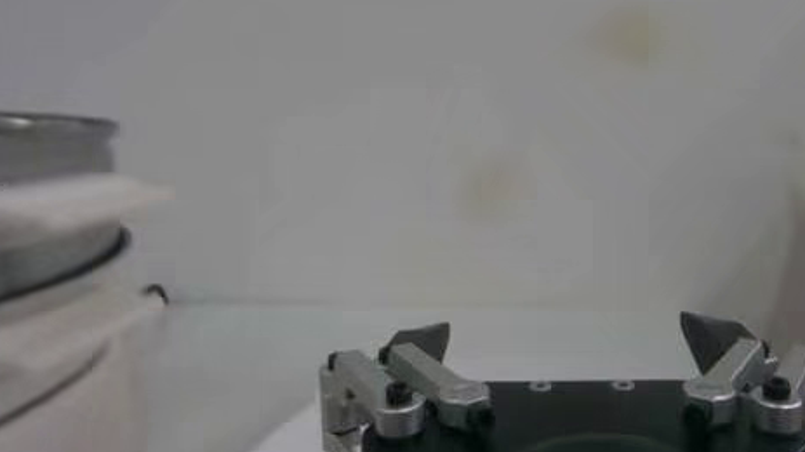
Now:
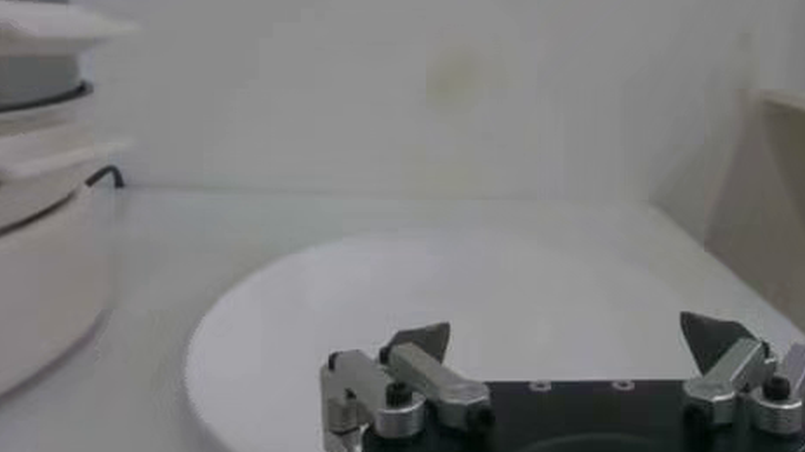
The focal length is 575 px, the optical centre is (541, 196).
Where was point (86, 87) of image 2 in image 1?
[124, 239]
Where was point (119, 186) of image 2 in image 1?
[164, 303]
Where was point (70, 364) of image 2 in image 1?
out of view
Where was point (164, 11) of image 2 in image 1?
[213, 132]
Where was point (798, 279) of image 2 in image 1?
out of view
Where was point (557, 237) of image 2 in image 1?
[600, 360]
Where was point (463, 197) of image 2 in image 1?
[502, 309]
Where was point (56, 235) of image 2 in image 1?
[77, 404]
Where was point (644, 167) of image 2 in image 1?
[691, 274]
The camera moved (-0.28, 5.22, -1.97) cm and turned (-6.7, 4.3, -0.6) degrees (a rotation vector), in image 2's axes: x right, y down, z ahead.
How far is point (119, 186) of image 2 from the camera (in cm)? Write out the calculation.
In image 1: (164, 303)
Lens distortion: small
With the camera's turn undone = (164, 303) rotated by (6.7, -4.3, 0.6) degrees = (104, 234)
Parallax in y = 234 - 186 = 48 px
Pixels from centre = 234 - 196 = 38 px
Depth = (focal length * move down - pixels from centre * move ahead) / parallax = (575 * 5.22 - 38 * (-1.97)) / 48 = (3001.5 - (-74.86)) / 48 = 3076.36 / 48 = 64.1 cm
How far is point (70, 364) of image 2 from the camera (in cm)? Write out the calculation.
In image 1: out of view, so can't triangulate
Depth ≈ 33.1 cm
